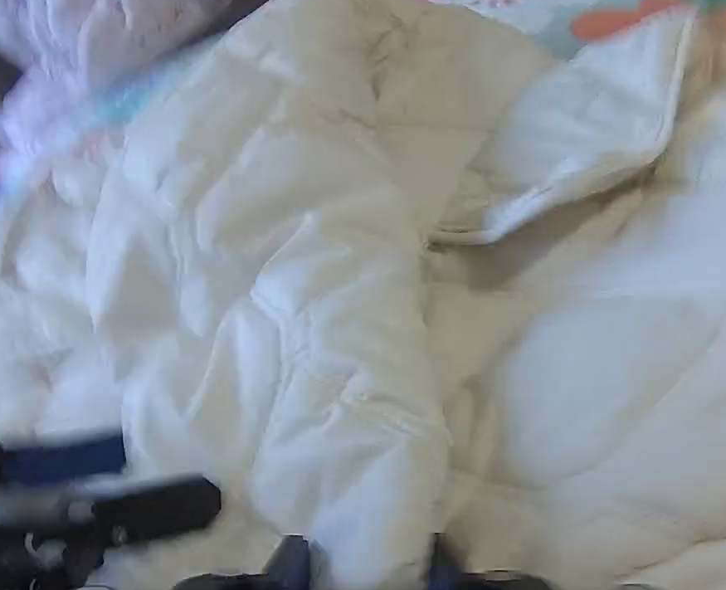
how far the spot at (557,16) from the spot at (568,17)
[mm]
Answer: 12mm
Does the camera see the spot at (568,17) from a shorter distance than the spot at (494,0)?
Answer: yes
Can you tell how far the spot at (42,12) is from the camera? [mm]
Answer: 794mm
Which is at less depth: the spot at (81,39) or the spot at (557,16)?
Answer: the spot at (557,16)
